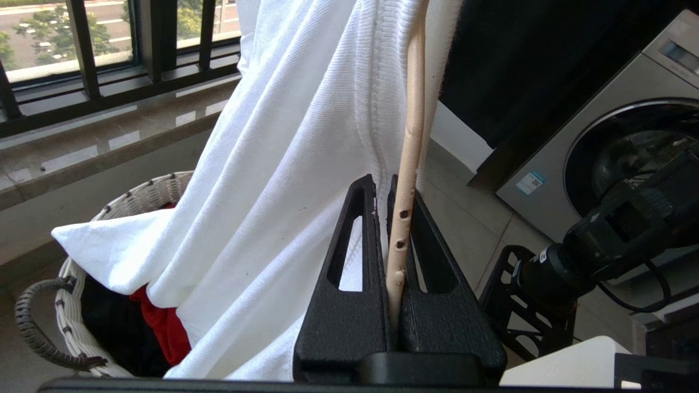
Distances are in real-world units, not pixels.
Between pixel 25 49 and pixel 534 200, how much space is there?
1.682 m

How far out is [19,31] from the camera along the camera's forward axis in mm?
638

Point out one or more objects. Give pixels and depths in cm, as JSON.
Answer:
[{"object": "washing machine", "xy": [628, 136], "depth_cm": 120.5}]

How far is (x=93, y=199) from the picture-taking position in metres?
0.779

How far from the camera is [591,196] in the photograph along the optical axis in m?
1.367

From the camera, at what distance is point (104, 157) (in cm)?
71.8

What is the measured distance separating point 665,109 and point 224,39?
1.356 m

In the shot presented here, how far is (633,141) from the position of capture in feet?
3.957

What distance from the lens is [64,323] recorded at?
471mm

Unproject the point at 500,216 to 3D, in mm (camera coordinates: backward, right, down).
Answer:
(-1607, 683, 69)

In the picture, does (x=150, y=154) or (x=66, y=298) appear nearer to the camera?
(x=66, y=298)

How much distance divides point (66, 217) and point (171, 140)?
27.0 cm

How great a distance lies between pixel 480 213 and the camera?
1.565 meters

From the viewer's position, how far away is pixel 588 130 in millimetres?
1256

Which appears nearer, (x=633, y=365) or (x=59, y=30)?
(x=633, y=365)

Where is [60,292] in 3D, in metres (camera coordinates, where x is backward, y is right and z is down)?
(-0.484, -0.397, 0.124)

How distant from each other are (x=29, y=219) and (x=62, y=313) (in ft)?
1.093

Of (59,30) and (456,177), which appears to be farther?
(456,177)
